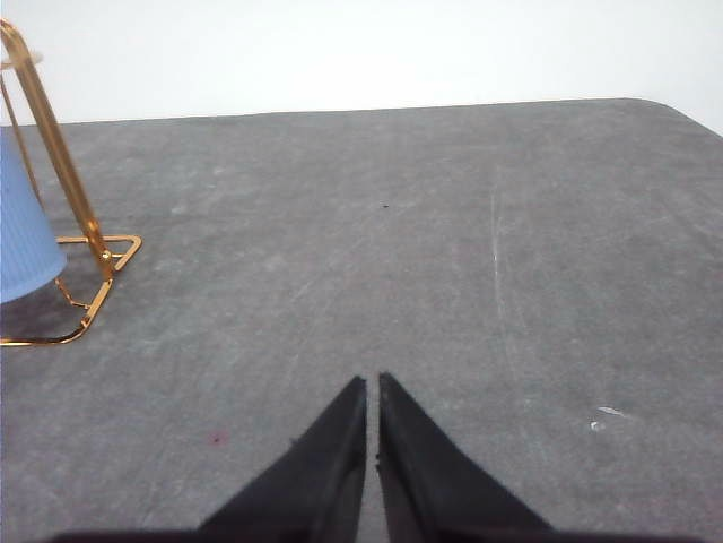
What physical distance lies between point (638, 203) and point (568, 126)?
20.3cm

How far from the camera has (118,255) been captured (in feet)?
1.29

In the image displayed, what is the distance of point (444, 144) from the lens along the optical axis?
576 mm

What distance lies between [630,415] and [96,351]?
11.74 inches

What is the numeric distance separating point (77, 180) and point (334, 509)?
0.33 m

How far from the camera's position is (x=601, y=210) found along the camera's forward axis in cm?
43.1

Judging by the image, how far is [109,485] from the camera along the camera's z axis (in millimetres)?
232

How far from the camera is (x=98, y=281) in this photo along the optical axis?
1.210ft

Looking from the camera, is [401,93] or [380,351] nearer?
[380,351]

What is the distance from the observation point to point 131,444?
9.87 inches

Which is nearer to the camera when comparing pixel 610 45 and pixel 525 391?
pixel 525 391

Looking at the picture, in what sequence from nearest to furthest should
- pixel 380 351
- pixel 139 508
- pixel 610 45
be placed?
1. pixel 139 508
2. pixel 380 351
3. pixel 610 45

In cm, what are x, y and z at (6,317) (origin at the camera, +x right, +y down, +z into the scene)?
(-24.0, 3.1, 33.8)

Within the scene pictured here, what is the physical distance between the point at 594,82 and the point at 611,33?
59 mm

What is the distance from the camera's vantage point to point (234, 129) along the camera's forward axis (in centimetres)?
64.2

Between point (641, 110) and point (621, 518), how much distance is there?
58.4cm

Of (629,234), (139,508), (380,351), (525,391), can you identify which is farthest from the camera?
(629,234)

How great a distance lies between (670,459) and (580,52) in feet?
1.86

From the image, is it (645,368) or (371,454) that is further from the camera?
(645,368)

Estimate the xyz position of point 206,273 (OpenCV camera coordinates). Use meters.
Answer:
(-0.120, 0.002, 0.373)

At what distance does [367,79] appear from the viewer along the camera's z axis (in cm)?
66.7

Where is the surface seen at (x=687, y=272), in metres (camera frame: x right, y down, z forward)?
(0.218, 0.001, 0.354)

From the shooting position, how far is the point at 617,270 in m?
0.36
